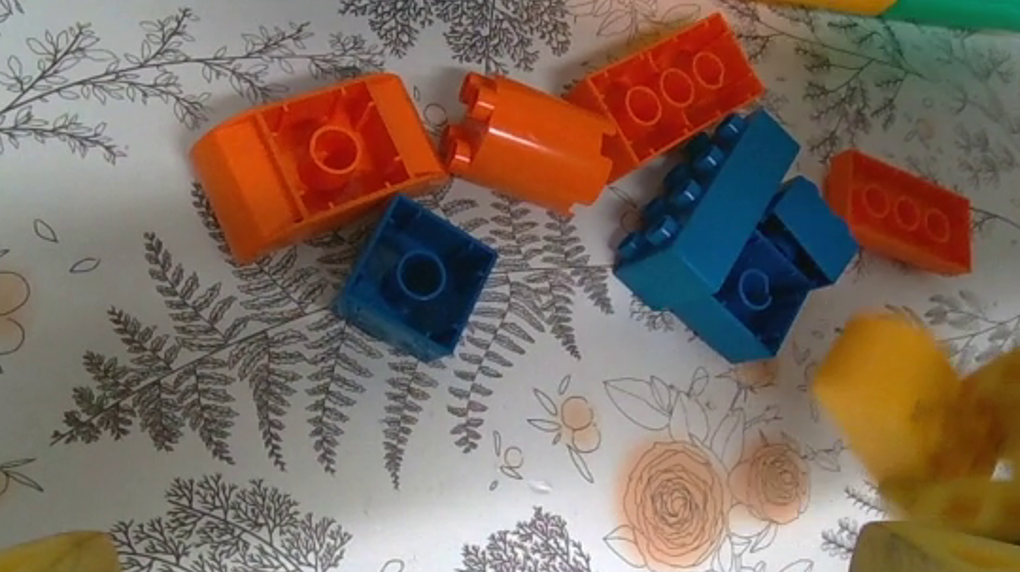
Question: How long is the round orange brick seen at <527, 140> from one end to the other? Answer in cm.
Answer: 4.4 centimeters.

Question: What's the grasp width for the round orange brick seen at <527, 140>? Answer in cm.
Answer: 3.0 centimeters.

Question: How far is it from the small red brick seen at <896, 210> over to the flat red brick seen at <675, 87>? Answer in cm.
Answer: 10.6 centimeters.

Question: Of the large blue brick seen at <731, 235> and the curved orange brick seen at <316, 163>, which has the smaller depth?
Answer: The curved orange brick.

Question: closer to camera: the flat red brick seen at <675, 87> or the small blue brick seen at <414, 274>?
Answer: The small blue brick.

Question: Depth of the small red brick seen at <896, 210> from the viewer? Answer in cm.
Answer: 27.5 centimeters.

